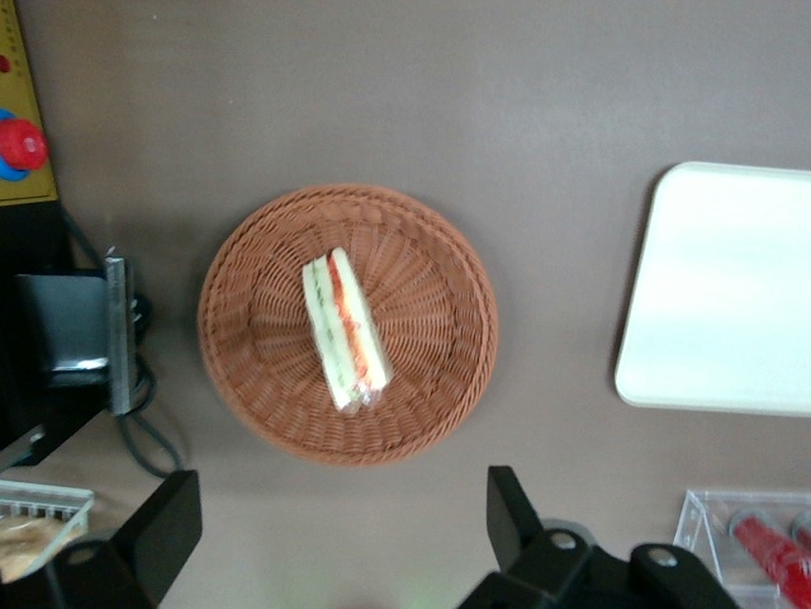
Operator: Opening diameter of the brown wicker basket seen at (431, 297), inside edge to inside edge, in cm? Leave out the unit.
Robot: 27
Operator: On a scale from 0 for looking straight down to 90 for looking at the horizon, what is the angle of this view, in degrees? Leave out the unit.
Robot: 16
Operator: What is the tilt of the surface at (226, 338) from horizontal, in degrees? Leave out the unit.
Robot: 60
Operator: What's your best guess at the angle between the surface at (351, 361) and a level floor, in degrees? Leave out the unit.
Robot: 36
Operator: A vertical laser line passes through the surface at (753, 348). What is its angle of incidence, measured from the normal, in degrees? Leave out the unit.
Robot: 0
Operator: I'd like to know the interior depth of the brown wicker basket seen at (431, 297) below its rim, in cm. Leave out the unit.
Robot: 4
